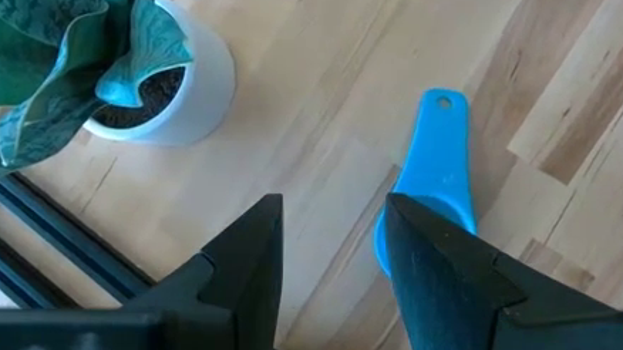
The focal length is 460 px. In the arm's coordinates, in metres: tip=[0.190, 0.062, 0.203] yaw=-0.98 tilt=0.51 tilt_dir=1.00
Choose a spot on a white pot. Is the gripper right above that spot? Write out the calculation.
White pot: at (160, 90)
Where the gripper would land: (381, 200)
Gap right in the picture ≈ -0.132 m
Gap up in the picture ≈ 0.069 m
Picture right, in the arm's axes = (cos(yaw), sin(yaw)) = (cos(-0.98), sin(-0.98)) = (0.557, -0.830)
Picture up, in the arm's axes = (-sin(yaw), cos(yaw)) = (0.830, 0.557)
Move = gap right × picture right + gap up × picture up = -0.132 × (0.557, -0.830) + 0.069 × (0.830, 0.557) = (-0.016, 0.148) m
Target = tip + move = (0.190, 0.062) + (-0.016, 0.148) = (0.174, 0.210) m
Distance to move = √((-0.016)² + 0.148²) = 0.149 m
Lined up (within 0.02 m)? 0.149 ≥ 0.02, so no
